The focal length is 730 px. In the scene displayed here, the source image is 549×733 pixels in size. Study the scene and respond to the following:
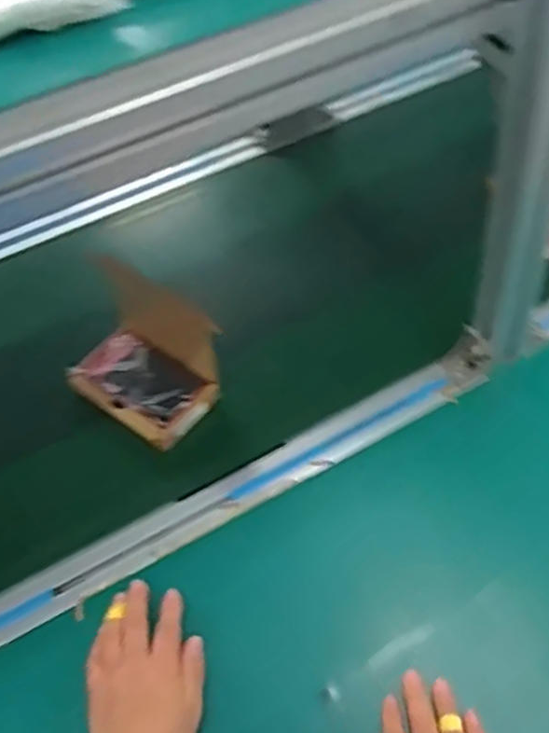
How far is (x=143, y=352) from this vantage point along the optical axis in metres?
0.769

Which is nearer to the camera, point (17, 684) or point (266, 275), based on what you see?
point (17, 684)

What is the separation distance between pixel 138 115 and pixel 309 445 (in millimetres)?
396

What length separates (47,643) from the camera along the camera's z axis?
66.3 cm

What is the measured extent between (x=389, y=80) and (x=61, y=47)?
2.279 ft

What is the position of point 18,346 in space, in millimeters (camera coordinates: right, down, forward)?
(-269, -23, 832)

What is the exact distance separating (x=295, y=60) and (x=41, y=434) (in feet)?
1.614

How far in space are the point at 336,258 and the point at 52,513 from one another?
16.13 inches

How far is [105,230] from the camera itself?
0.945m

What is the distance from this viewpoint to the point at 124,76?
37.7 cm

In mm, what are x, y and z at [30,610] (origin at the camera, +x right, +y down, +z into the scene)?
(-205, 209, 669)

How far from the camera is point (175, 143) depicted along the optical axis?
419 millimetres

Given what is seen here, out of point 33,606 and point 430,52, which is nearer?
point 33,606

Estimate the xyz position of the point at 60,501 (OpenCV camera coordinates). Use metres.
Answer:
(-0.197, 0.126, 0.728)

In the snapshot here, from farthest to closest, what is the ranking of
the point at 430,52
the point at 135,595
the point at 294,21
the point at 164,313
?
the point at 430,52 > the point at 164,313 > the point at 135,595 > the point at 294,21

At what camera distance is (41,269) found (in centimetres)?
88.2

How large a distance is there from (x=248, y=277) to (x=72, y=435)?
259mm

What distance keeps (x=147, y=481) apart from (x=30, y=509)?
11.4 cm

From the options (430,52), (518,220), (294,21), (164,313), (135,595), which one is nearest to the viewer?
(294,21)

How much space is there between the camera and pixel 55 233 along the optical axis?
925mm

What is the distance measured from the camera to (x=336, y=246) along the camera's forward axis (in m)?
0.874

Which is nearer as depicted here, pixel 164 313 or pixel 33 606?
pixel 33 606

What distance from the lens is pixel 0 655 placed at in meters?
0.659
